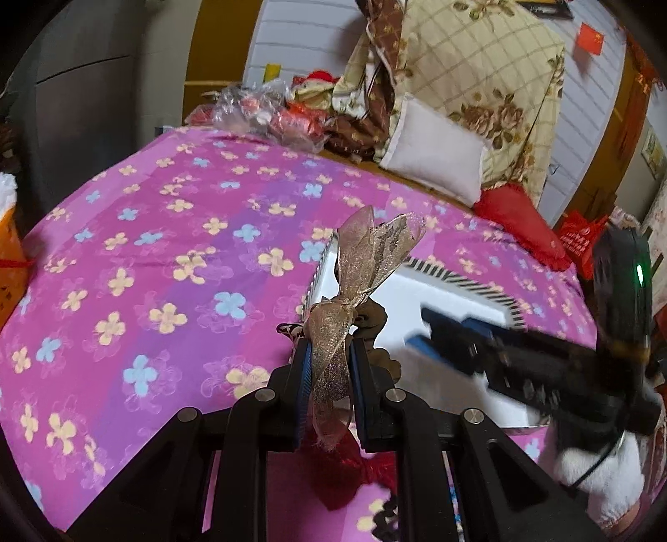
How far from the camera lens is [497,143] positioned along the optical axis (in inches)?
31.85

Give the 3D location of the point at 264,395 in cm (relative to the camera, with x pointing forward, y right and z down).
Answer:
(7.2, -2.2, 3.6)

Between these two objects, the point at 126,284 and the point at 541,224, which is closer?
the point at 126,284

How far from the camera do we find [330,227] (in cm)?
41.3

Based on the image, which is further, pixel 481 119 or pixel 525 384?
pixel 481 119

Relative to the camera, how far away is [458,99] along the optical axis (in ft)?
2.417

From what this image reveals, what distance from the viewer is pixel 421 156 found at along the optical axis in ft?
2.598

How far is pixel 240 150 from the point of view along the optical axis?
0.561 m

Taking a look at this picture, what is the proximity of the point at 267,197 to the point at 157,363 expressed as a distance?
0.332 meters

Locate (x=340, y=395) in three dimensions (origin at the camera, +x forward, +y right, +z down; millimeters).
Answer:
(105, 3, 51)

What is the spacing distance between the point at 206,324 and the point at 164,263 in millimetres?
110

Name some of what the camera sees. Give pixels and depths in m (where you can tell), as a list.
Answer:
- white pillow (434, 159): 0.791 m
- folded floral quilt (480, 75)
- tray (442, 292): 0.366 m
- gold mesh ribbon bow (359, 267)
- red cushion (517, 225): 0.671 m

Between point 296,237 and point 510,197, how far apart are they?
33.21 inches

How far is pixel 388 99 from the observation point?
745mm

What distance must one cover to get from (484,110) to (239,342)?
1135 millimetres

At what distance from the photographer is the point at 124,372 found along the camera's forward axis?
0.561 feet

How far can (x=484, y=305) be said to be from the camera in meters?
0.371

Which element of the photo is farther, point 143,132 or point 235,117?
point 143,132
